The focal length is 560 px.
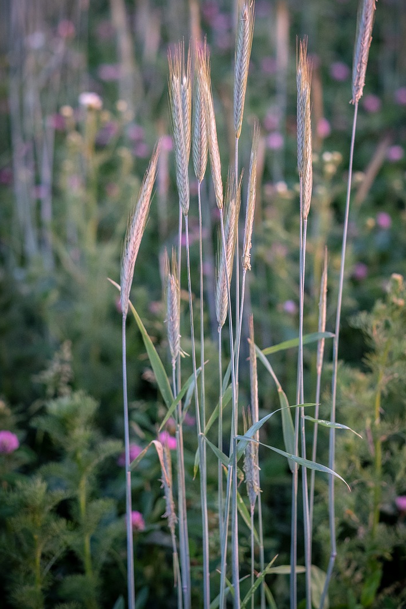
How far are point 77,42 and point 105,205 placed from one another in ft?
4.31

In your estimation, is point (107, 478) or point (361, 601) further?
point (107, 478)

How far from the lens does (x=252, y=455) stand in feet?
2.52

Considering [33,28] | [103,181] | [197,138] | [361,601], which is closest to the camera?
[197,138]

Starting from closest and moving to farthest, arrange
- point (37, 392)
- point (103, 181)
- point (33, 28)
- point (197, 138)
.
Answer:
1. point (197, 138)
2. point (37, 392)
3. point (33, 28)
4. point (103, 181)

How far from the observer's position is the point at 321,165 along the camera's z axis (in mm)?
2059

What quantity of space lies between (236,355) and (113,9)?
2.24m

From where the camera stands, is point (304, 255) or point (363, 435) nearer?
point (304, 255)

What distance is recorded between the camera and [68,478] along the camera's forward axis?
0.99 metres

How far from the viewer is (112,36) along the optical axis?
3612 millimetres

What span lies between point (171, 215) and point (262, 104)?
96 centimetres

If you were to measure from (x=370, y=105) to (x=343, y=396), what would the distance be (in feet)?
6.79

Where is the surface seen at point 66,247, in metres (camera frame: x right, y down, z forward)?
(-0.51, -0.21, 2.09)

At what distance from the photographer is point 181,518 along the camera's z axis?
79 cm

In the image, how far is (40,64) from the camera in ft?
7.22

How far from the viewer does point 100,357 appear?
6.03ft

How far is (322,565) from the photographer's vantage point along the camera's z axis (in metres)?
1.12

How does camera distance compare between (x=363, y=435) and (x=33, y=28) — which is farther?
(x=33, y=28)

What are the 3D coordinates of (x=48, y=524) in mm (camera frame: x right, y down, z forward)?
(-256, 365, 939)

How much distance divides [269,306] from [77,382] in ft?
2.52

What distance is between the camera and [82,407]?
981 mm

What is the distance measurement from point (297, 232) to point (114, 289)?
60 cm

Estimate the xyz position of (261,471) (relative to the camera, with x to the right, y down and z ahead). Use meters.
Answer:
(0.12, 0.35, 1.17)
